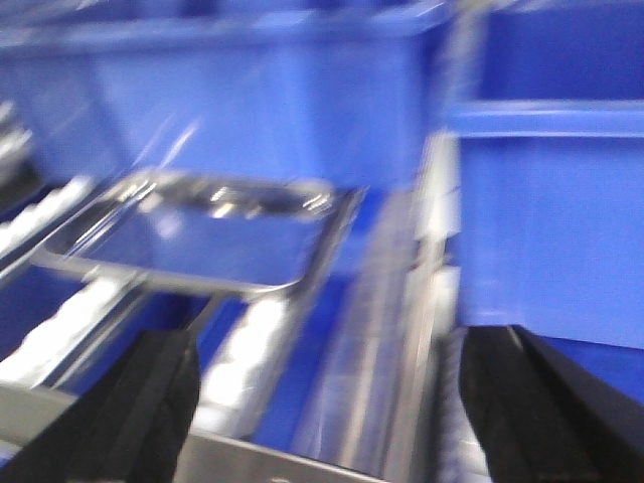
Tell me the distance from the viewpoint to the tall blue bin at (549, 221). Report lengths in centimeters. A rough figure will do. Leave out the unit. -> 30
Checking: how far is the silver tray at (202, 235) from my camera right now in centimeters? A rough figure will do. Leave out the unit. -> 50
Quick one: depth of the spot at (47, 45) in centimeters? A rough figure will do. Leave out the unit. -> 50
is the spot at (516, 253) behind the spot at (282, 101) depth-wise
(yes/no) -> No.
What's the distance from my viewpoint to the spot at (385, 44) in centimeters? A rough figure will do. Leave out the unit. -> 42
